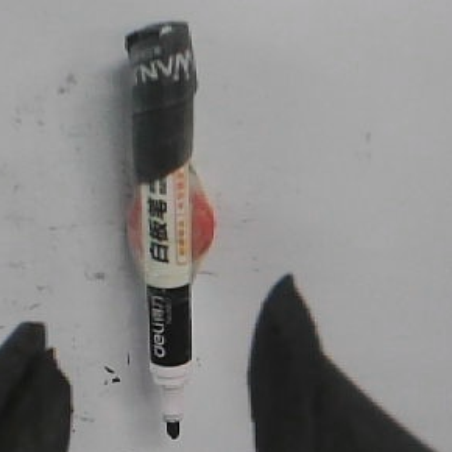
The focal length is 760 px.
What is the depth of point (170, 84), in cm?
22.6
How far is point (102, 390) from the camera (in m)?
0.287
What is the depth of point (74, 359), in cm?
28.4
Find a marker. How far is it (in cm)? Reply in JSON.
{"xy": [161, 52], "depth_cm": 22.4}
